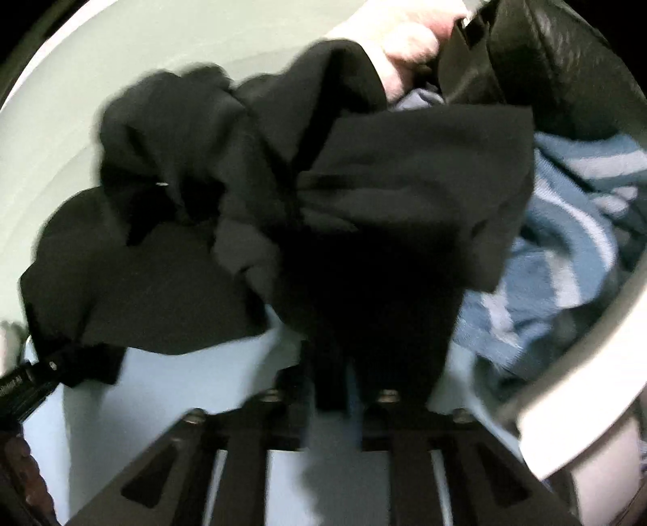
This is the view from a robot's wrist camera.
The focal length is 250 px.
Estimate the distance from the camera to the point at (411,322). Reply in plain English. About 9.6 centimetres from the camera.
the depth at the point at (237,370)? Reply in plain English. Somewhere near 13.1 centimetres.
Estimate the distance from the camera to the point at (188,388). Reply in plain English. Close to 12.8 centimetres.
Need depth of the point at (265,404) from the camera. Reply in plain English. Maybe 7.0 centimetres.
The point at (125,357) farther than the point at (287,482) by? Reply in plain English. That's about 5.5 centimetres.
